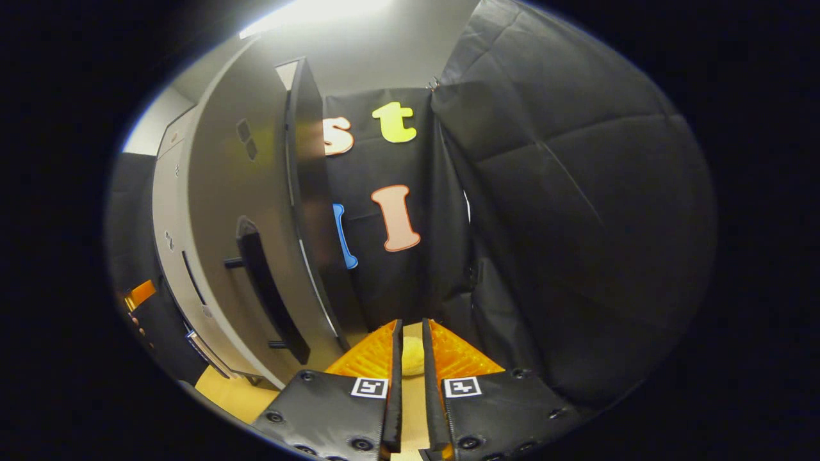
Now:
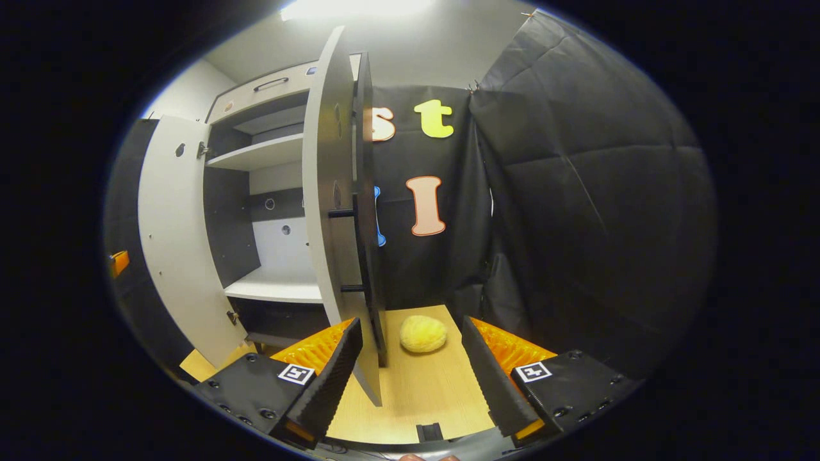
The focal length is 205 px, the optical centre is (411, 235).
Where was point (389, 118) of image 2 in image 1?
[347, 127]
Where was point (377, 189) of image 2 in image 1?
[338, 207]
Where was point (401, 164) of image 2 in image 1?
[364, 176]
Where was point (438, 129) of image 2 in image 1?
[400, 132]
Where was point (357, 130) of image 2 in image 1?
[290, 147]
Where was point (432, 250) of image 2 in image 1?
[409, 264]
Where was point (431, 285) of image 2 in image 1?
[417, 299]
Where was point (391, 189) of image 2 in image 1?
[356, 204]
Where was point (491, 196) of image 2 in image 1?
[466, 197]
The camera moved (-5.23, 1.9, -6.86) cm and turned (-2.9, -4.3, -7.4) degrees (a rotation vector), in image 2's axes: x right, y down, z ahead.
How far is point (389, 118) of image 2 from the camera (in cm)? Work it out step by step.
Same point in image 1: (347, 127)
Lens distortion: too large to triangulate
Estimated depth ≈ 81.3 cm
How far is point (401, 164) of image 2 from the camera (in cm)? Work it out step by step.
Same point in image 1: (364, 176)
Lens distortion: too large to triangulate
Estimated depth ≈ 86.3 cm
